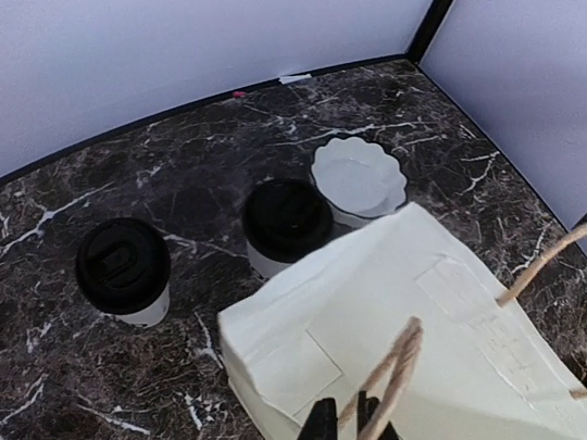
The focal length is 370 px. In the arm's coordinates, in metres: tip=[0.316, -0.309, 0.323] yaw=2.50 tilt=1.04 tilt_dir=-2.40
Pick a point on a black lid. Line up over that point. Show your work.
Black lid: pixel (122, 262)
Where the gripper would land: (256, 429)
Gap right in the picture ≈ -0.134 m
Gap up in the picture ≈ 0.114 m
Picture right, in the arm's axes = (cos(yaw), sin(yaw)) = (cos(2.50), sin(2.50)) = (-0.801, 0.598)
Picture up, in the arm's axes = (-sin(yaw), cos(yaw)) = (-0.598, -0.801)
Move = gap right × picture right + gap up × picture up = -0.134 × (-0.801, 0.598) + 0.114 × (-0.598, -0.801) = (0.039, -0.171) m
Target = tip + move = (0.316, -0.309) + (0.039, -0.171) = (0.355, -0.480) m
Length of the move = √(0.039² + (-0.171)²) = 0.175 m
Already lined up (within 0.02 m)? 0.175 ≥ 0.02, so no
